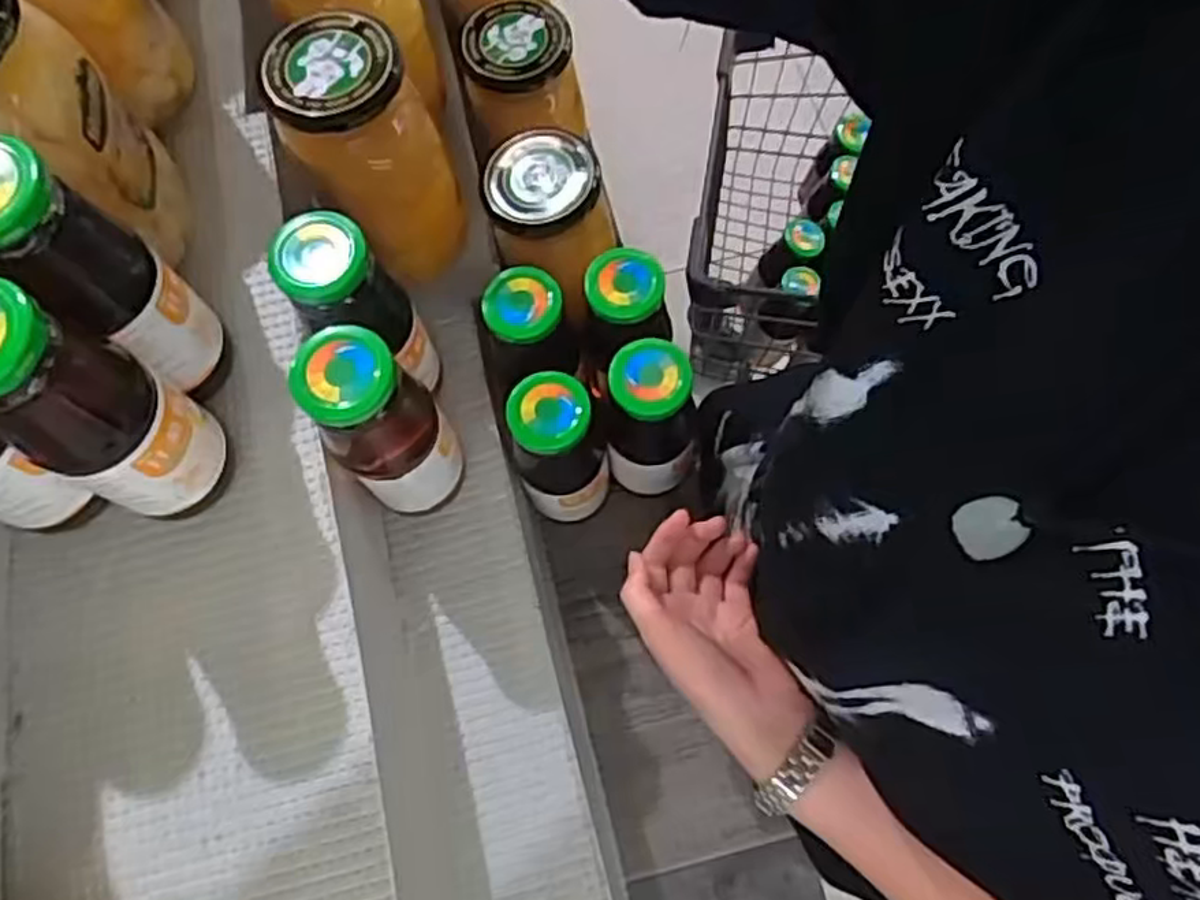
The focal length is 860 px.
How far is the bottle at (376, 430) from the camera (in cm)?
46.6
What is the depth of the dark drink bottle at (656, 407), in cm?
56.1
